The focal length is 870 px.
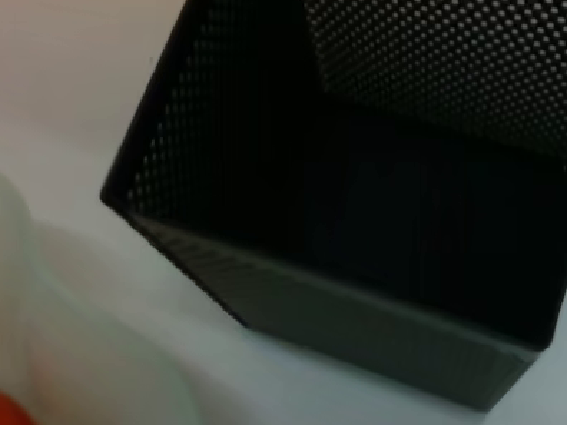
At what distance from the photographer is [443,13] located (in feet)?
0.668

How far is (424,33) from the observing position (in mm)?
212

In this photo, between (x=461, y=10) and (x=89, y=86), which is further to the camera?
(x=89, y=86)

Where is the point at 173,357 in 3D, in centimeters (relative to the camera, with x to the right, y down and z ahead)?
(-3.0, 4.0, 24.0)

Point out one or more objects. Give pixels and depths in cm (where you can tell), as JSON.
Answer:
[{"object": "plate", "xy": [118, 419]}, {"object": "pen holder", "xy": [404, 162], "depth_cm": 24.5}]

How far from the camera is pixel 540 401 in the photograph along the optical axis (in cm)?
22.2

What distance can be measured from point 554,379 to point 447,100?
0.256ft

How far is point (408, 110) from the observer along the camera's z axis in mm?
245

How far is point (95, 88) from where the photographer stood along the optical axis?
27.1 cm

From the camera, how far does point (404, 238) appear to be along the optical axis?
23.8 cm

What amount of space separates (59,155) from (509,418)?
150 millimetres

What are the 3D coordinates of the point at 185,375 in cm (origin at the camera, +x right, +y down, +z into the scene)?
(-2.7, 4.5, 23.8)

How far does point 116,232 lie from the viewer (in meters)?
0.253

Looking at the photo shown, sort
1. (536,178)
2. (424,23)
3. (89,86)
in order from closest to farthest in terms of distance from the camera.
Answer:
(424,23) → (536,178) → (89,86)

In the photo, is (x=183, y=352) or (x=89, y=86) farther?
(x=89, y=86)

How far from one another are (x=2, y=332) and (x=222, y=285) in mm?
71

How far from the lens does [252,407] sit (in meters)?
0.233
